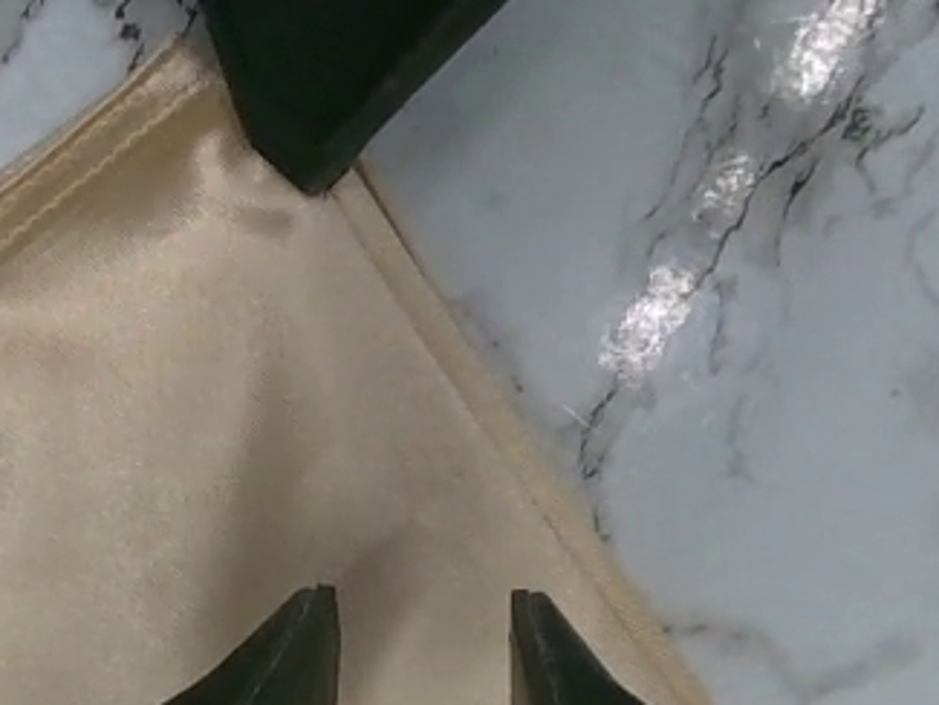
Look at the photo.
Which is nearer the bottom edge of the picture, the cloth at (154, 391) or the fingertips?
The fingertips are closer to the bottom edge than the cloth at (154, 391).
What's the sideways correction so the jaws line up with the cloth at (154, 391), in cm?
Approximately 4.1 cm left.
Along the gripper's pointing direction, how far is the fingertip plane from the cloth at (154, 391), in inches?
It's 1.6 in.
